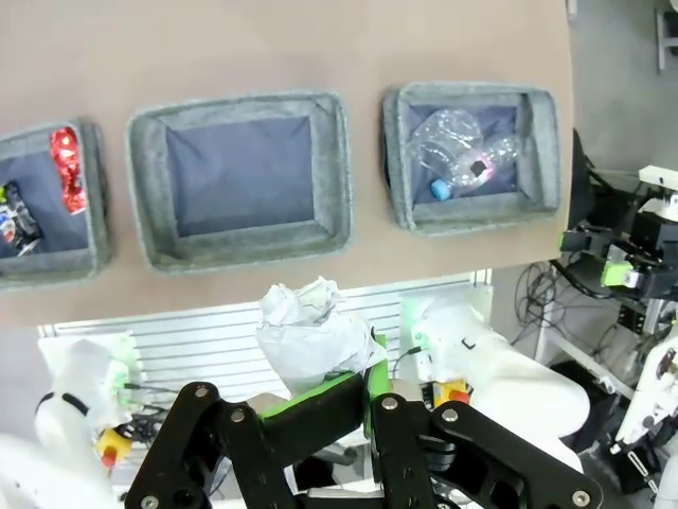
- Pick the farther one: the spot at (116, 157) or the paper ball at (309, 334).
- The spot at (116, 157).
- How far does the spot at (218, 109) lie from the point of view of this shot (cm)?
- Approximately 48.8 cm.
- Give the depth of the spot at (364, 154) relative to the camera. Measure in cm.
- Approximately 57.2 cm.
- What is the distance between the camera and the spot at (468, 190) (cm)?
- Approximately 61.9 cm.
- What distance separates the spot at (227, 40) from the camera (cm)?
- Approximately 47.0 cm.
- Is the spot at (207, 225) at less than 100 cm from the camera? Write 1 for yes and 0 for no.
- 1
